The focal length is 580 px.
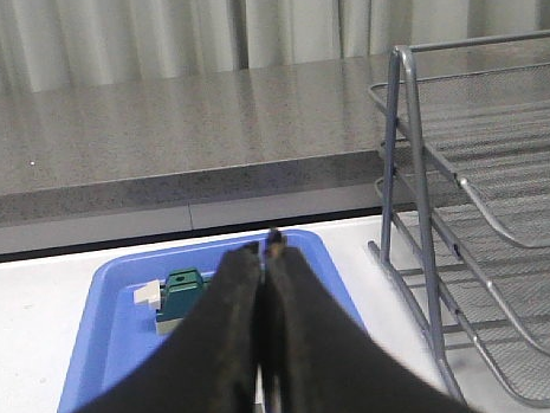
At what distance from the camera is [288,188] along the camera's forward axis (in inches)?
30.06

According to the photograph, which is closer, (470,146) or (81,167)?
(470,146)

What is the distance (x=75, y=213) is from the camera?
74.8 cm

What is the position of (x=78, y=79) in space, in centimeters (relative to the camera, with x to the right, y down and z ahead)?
(-44.5, -28.6, 128.6)

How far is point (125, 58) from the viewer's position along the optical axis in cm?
125.9

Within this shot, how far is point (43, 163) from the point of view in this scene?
32.20 inches

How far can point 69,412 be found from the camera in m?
0.480

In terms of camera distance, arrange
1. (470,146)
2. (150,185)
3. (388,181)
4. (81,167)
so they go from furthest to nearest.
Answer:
(81,167) > (150,185) > (388,181) > (470,146)

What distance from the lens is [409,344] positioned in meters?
0.555

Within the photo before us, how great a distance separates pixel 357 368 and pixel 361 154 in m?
0.685

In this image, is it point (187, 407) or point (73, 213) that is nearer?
point (187, 407)

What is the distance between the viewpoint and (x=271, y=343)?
105 millimetres

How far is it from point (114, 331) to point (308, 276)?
21.13 inches

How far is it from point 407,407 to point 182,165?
2.333 ft

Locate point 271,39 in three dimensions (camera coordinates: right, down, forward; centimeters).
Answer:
(-0.8, -37.2, 126.9)

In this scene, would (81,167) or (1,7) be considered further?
(1,7)

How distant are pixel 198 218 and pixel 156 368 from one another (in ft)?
2.298

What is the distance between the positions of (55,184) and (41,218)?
47mm

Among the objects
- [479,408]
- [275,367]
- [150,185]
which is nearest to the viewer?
[275,367]

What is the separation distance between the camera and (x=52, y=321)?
0.637m

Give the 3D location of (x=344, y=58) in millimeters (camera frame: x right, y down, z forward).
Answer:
(156, -329, 1272)

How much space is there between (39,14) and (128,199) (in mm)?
684

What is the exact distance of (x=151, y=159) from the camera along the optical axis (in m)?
0.797
